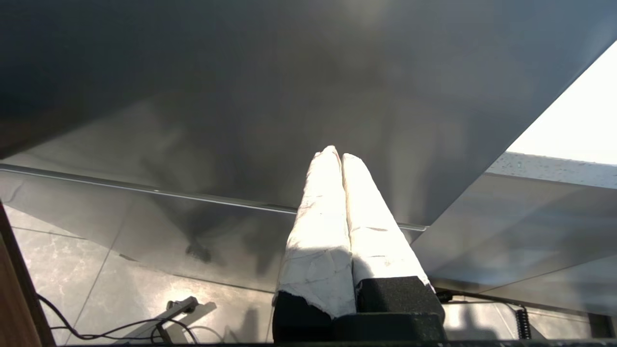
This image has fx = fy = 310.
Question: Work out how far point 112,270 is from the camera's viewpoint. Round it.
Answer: 113 centimetres.

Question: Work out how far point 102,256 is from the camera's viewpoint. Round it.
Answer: 114 centimetres.

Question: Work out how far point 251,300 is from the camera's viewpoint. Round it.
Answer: 112 centimetres.

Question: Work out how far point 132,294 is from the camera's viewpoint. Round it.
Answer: 110 centimetres.

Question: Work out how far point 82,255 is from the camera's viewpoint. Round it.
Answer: 114 centimetres.

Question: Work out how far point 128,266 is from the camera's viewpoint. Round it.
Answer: 114 centimetres.

